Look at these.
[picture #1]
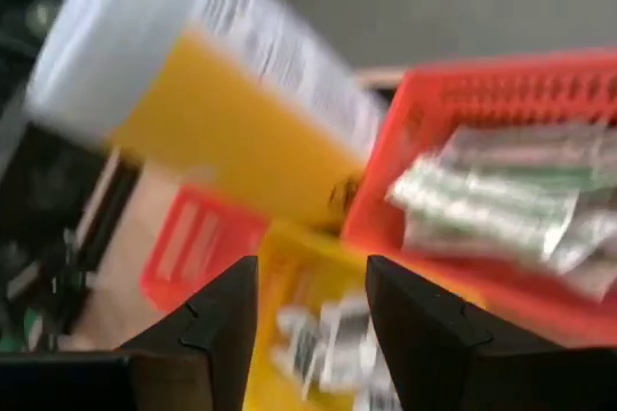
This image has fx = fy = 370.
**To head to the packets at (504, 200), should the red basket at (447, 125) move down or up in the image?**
down

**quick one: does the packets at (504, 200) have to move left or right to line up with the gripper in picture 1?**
left

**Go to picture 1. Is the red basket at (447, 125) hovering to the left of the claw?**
no

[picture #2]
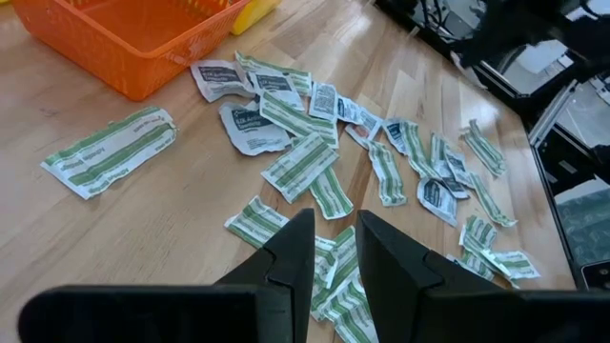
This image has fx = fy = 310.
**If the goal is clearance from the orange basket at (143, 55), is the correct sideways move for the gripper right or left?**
right

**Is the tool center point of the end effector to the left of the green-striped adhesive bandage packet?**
no

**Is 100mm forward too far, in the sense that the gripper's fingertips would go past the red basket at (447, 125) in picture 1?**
no

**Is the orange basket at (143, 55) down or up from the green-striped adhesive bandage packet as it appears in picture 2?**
up

